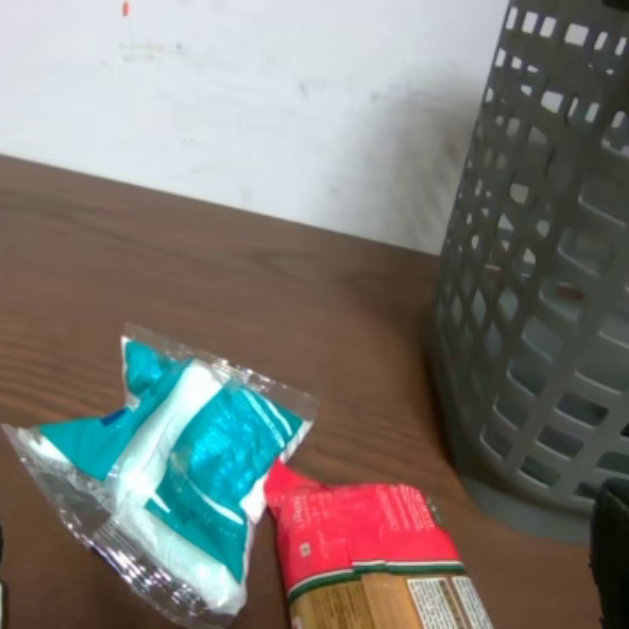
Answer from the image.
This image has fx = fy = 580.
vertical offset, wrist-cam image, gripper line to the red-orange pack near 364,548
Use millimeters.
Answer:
124 down
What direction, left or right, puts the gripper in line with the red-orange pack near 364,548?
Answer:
right
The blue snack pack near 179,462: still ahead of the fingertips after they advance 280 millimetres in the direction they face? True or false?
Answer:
false
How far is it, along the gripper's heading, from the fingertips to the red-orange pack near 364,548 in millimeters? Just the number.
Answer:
106
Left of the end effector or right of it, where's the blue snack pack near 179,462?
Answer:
left
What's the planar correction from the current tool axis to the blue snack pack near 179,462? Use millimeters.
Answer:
39 left; 90 down
